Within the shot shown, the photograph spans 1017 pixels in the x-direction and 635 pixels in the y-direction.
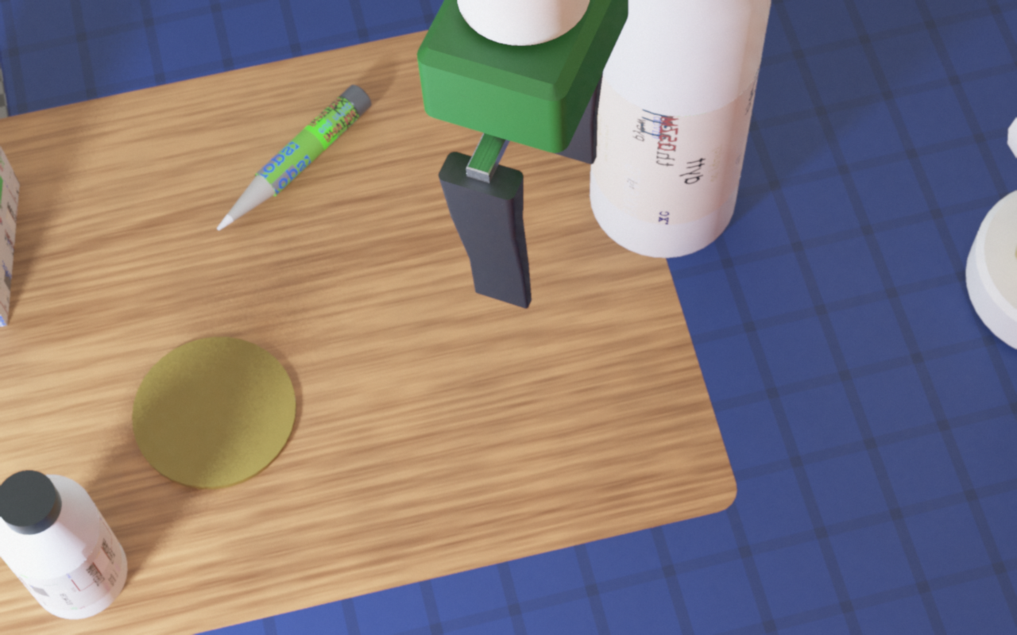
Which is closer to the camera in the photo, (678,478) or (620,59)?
(620,59)

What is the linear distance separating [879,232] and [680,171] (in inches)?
6.35

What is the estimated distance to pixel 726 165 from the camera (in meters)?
1.016

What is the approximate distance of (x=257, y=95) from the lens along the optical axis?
114.6 cm

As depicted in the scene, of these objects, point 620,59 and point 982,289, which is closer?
point 620,59

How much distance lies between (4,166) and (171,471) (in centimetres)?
21.6

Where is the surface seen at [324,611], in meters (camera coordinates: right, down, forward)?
(-0.100, 0.160, 0.996)

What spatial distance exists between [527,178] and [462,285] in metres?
0.083

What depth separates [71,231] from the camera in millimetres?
1106

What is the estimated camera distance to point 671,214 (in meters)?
1.042

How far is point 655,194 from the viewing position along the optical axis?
3.360 feet

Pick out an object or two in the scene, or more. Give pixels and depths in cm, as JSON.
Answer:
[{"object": "coaster", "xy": [214, 413], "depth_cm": 104.6}, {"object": "marker", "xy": [302, 151], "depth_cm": 110.7}]

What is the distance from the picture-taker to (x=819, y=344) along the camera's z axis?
106.1cm

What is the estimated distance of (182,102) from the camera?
3.756ft

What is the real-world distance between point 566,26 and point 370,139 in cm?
51.7

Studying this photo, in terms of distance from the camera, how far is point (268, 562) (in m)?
1.009

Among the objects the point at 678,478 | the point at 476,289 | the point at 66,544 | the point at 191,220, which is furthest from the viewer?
the point at 191,220

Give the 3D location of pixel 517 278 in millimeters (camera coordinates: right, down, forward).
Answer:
(4, -15, 716)
